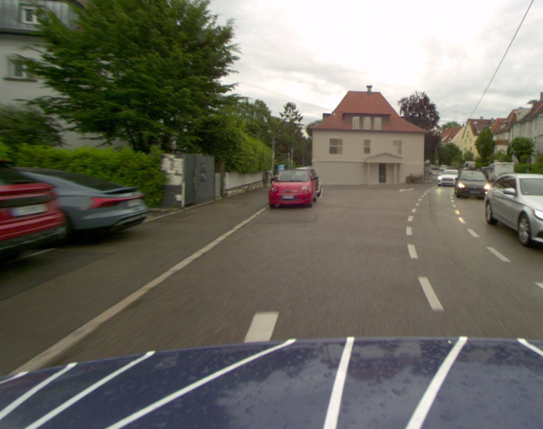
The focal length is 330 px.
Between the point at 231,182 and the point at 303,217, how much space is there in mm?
7475

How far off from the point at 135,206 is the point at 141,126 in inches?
255

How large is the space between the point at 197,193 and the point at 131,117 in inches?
134

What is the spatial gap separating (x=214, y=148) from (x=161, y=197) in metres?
5.58

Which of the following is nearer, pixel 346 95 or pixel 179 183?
pixel 179 183

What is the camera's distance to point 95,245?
7.83 m

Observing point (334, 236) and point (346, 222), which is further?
point (346, 222)

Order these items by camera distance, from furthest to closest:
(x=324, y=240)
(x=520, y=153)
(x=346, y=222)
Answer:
1. (x=520, y=153)
2. (x=346, y=222)
3. (x=324, y=240)

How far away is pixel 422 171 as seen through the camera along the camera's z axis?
133 feet

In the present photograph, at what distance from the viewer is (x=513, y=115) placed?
62988 mm

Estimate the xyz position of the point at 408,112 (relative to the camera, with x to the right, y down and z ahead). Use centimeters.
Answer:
(1921, -1422, 4278)

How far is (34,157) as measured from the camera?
12149 mm

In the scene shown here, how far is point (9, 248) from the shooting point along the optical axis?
5.12 meters

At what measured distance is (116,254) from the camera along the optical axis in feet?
23.5

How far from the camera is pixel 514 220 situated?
256 inches

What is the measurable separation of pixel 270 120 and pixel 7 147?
1391 inches

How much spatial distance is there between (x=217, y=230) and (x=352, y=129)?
1365 inches

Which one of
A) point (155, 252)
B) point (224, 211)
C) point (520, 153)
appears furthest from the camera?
point (520, 153)

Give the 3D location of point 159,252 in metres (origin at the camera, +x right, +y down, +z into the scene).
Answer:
(-2.03, 0.68, 7.29)

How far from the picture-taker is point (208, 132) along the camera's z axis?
595 inches

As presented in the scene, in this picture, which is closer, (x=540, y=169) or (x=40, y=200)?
(x=40, y=200)

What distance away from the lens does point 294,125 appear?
7504cm

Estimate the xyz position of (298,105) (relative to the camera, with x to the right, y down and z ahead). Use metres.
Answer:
(6.52, -25.49, 76.70)
